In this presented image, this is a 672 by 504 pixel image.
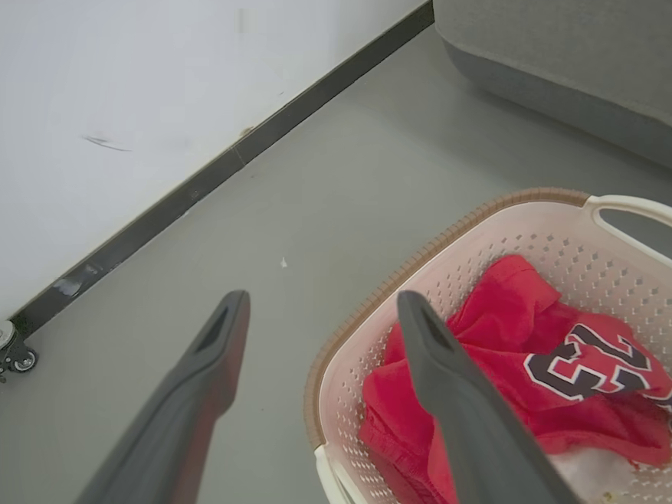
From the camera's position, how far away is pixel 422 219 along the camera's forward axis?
513 millimetres

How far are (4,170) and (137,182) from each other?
0.16 metres

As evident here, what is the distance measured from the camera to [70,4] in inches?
15.75

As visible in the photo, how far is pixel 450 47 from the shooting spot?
1.660ft

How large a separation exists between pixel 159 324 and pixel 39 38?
0.38 meters

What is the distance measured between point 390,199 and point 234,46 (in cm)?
32.3

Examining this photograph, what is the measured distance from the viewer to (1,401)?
0.52 metres

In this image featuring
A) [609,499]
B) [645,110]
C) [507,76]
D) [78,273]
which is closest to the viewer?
[609,499]

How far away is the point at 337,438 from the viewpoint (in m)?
0.27

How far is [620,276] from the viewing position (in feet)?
1.00

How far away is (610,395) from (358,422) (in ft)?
0.66

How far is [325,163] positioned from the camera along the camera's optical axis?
0.62 metres

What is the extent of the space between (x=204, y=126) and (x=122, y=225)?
0.21 m

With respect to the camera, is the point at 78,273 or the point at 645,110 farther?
the point at 78,273

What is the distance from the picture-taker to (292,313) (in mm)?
484

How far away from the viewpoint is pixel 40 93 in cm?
42.8

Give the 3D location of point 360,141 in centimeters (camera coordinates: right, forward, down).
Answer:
(4.1, 63.0, -18.7)

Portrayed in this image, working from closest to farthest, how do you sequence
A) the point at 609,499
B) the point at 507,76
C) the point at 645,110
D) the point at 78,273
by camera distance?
1. the point at 609,499
2. the point at 645,110
3. the point at 507,76
4. the point at 78,273

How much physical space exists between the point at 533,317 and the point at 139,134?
54.9cm

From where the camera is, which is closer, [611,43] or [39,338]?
[611,43]

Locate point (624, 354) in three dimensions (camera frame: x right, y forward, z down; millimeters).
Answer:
(217, 276, 77)

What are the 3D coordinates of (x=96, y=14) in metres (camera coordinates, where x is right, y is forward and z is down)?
(-0.284, 0.420, -0.281)

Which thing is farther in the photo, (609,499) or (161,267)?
(161,267)
